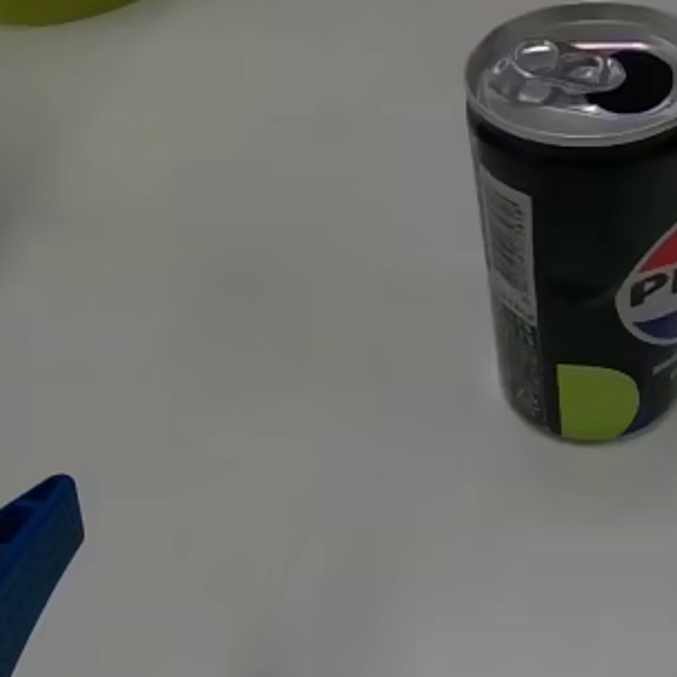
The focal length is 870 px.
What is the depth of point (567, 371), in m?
0.216
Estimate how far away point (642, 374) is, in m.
0.218
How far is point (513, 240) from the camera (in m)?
0.194
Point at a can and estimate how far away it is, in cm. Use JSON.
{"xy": [591, 158], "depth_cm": 17.1}
